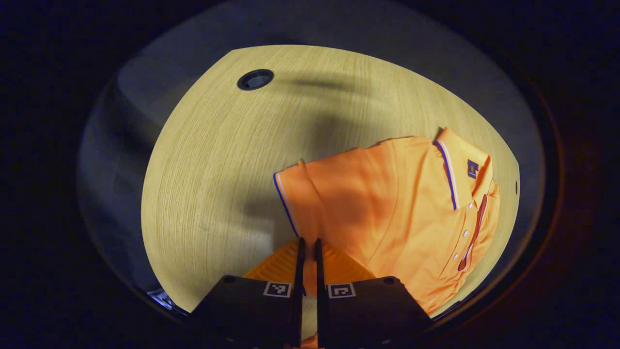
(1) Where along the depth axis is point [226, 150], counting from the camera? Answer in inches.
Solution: 6 in
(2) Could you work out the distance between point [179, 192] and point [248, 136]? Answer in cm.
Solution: 13 cm
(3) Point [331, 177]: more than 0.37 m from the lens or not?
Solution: no
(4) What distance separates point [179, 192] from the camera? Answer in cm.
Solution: 15 cm
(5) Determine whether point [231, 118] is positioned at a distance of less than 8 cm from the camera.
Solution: no
